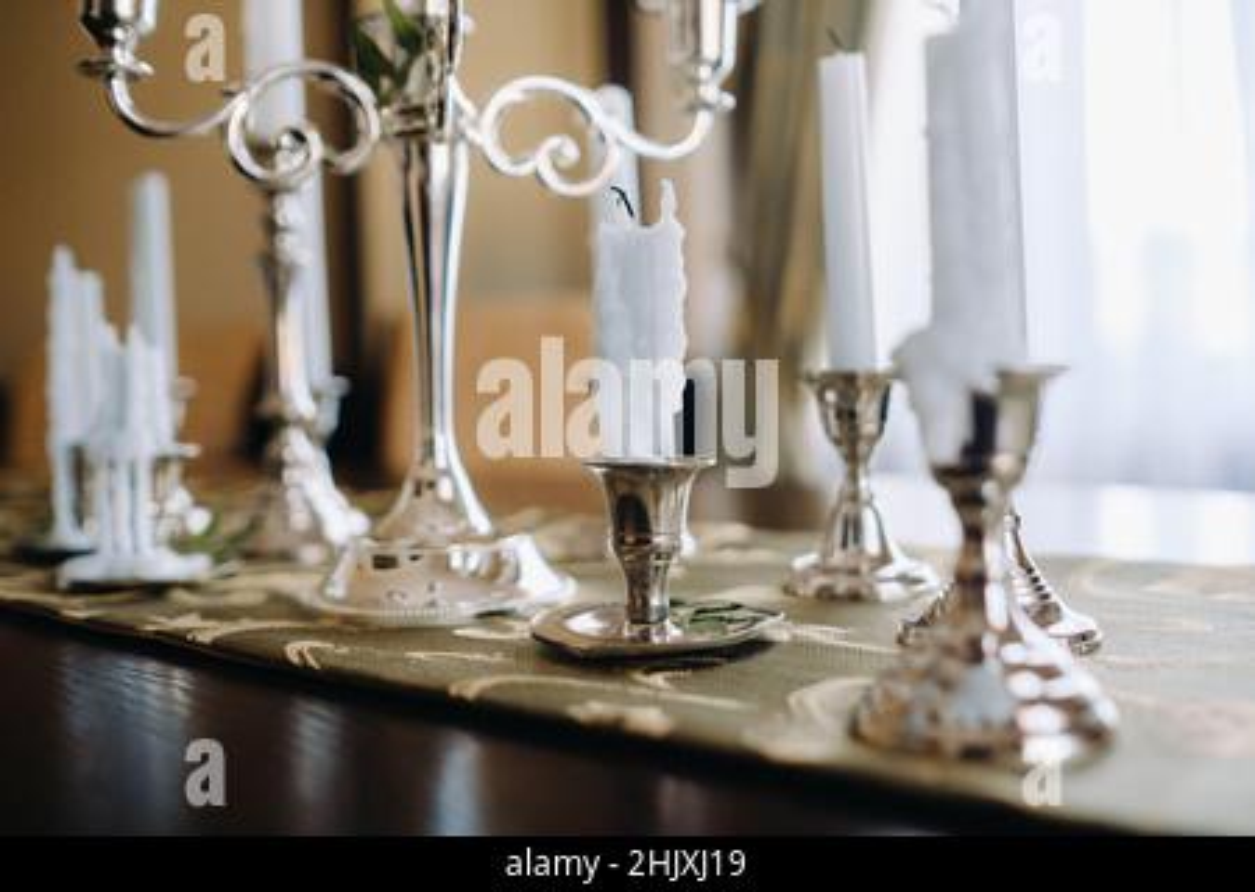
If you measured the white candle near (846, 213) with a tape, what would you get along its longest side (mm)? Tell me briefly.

Around 122 mm long.

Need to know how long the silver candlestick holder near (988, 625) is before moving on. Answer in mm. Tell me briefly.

113 mm, roughly.

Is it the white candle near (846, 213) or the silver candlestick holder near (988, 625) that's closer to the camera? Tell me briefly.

the silver candlestick holder

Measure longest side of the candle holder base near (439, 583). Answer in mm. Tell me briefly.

It's 102 mm long.

